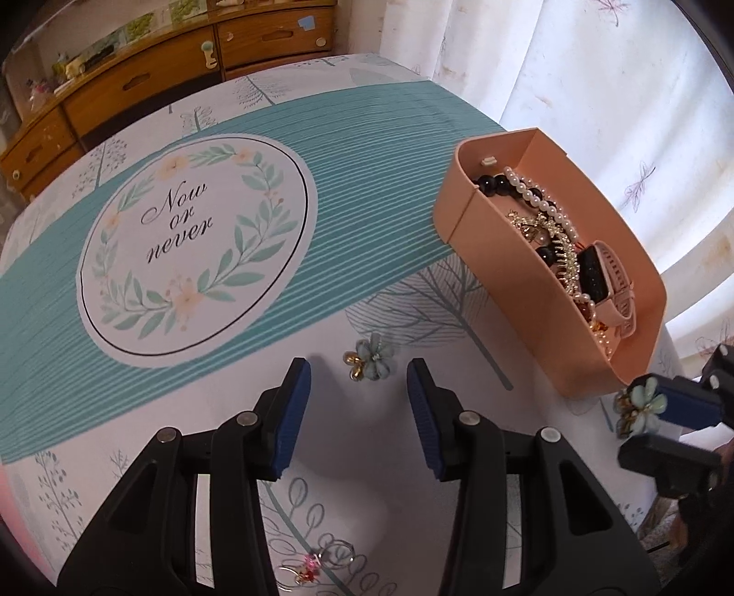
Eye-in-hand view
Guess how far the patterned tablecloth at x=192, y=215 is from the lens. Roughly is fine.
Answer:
Approx. 0.17 m
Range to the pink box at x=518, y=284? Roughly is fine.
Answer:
Approx. 0.13 m
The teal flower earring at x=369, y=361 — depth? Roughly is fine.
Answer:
Approx. 0.13 m
